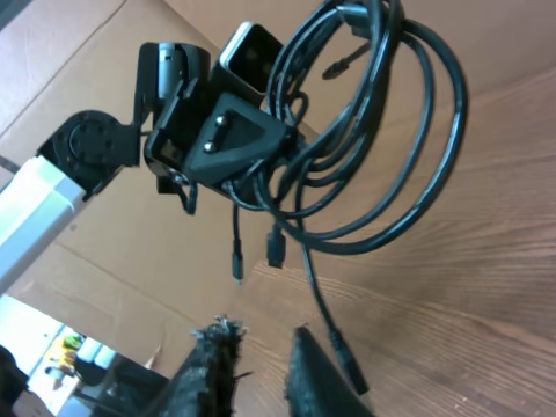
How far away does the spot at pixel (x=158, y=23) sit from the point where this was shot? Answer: 965 millimeters
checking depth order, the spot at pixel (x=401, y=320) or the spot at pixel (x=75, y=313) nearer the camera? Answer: the spot at pixel (x=401, y=320)
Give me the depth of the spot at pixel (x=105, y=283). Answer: 885 millimeters
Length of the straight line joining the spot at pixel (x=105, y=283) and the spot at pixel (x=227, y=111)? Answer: 765 millimeters
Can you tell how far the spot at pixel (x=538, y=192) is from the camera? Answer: 435 millimeters
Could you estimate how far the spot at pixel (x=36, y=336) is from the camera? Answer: 2842 millimeters
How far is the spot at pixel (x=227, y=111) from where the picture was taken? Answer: 266 millimeters
